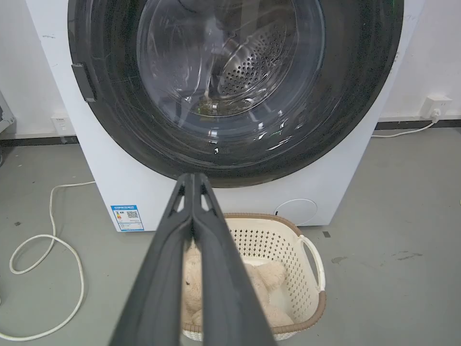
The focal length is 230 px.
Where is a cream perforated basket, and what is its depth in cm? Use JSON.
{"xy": [270, 239], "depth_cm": 56.8}
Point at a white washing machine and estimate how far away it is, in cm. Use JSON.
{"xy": [230, 89], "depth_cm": 46.3}
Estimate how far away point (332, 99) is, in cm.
38.8
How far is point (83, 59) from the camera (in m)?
0.357
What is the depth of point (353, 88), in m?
0.371
